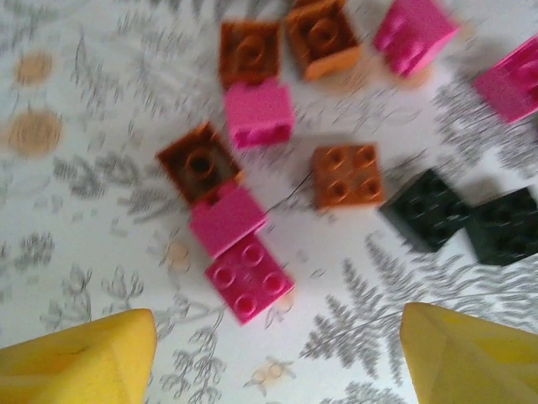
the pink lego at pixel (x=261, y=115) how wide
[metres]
0.030

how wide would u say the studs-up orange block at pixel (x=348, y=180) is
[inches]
1.3

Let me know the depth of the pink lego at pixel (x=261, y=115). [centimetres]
15.3

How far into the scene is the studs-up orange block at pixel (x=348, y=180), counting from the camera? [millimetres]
160

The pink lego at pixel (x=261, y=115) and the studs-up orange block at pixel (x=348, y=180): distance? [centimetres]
5.2

